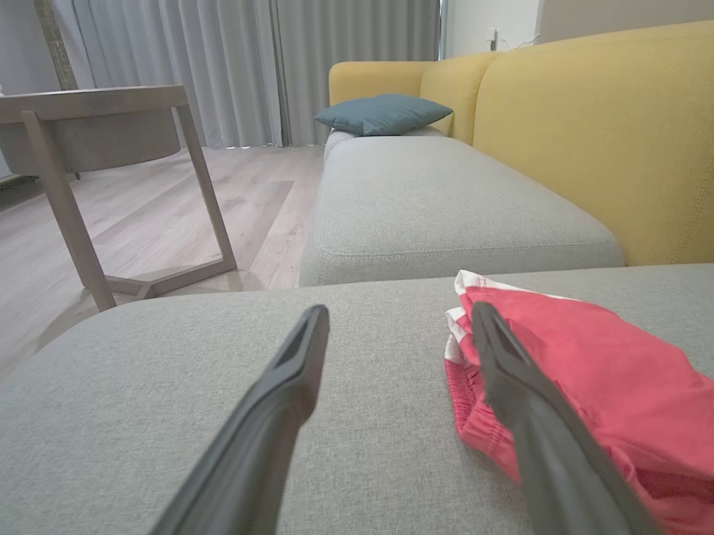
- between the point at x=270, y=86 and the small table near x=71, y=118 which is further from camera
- the point at x=270, y=86
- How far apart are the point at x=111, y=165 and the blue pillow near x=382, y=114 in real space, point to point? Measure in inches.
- 42.2 in
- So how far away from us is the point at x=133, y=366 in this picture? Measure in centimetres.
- 31.3 cm
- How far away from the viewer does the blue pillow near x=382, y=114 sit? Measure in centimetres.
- 158.3 cm
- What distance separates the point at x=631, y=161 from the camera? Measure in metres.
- 0.606 m
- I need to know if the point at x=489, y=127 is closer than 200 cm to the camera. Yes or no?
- yes
